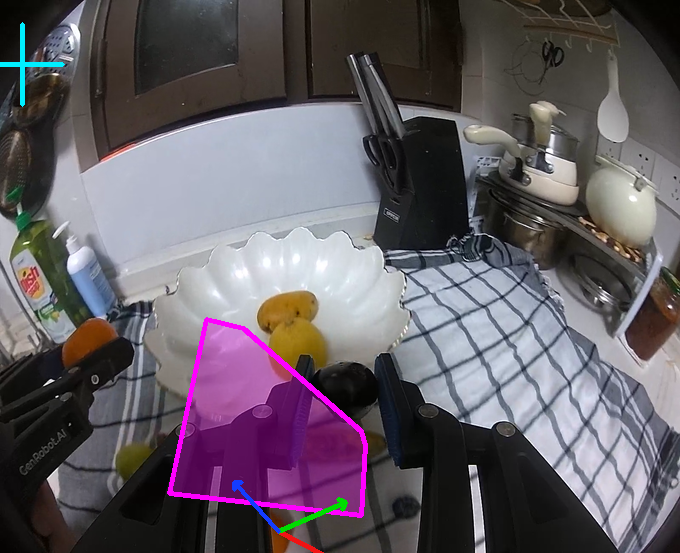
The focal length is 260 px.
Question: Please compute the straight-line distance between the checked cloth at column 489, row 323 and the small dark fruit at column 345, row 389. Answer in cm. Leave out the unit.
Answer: 27.8

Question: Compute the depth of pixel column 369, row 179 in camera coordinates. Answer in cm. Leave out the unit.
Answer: 44.4

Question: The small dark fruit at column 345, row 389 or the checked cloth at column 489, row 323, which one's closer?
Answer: small dark fruit

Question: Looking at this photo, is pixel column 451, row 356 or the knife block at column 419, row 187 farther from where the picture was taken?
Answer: knife block at column 419, row 187

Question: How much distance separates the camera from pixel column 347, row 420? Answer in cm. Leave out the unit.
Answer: 11.0

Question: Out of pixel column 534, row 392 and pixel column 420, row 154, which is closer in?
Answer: pixel column 534, row 392

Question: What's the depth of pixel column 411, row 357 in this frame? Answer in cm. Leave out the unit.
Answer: 27.4

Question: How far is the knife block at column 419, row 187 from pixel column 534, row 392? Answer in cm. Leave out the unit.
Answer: 31.0

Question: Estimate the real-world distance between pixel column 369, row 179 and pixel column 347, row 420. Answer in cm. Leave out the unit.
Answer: 42.8

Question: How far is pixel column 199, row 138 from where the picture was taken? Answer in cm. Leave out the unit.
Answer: 29.8

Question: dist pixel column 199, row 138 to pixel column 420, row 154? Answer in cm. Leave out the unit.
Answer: 32.2

